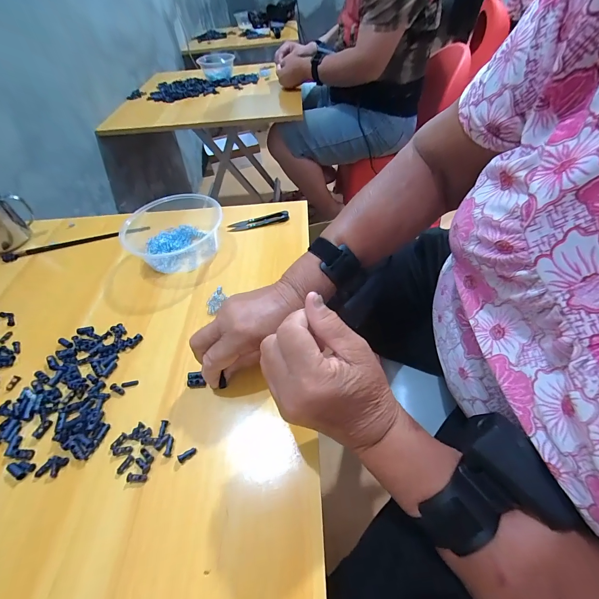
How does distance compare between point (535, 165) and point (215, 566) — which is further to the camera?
point (215, 566)

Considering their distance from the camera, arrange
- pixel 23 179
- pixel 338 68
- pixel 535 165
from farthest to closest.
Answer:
pixel 338 68 → pixel 23 179 → pixel 535 165

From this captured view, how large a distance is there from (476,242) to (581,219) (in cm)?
6.8

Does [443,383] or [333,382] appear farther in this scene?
[443,383]

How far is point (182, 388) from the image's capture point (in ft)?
1.065

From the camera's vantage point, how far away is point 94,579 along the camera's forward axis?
22.9 cm

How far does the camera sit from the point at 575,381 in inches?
6.69

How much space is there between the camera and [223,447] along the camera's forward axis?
0.286m

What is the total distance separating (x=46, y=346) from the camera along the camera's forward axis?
36.8 centimetres

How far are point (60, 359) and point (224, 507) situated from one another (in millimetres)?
264

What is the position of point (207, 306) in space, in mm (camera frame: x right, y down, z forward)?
(-120, 10, 395)

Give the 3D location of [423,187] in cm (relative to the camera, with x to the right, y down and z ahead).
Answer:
(12.5, -11.3, 30.4)

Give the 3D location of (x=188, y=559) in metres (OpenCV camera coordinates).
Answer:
(-0.086, 0.202, 0.233)

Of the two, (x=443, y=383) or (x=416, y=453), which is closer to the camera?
(x=416, y=453)

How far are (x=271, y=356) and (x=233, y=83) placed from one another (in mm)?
1174

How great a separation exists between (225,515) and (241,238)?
373 mm

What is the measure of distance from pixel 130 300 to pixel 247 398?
0.751 ft

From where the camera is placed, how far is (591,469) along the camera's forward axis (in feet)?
0.544

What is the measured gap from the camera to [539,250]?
18.4cm

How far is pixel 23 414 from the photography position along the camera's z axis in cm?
31.6

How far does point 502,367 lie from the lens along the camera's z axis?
22.5cm

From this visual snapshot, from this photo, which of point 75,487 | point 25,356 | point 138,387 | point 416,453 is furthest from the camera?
point 25,356

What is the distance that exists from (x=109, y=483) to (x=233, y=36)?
211.8 centimetres
